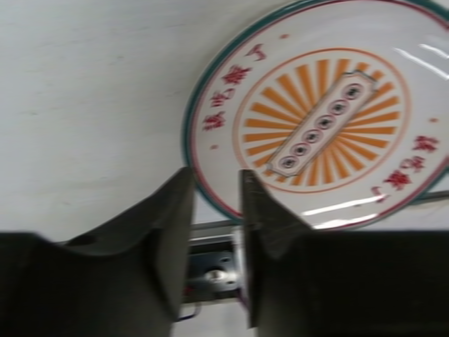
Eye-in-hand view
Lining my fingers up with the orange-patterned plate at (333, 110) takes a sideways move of 7.9 centimetres right.
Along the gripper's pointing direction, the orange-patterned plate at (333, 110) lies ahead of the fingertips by 9.1 centimetres.
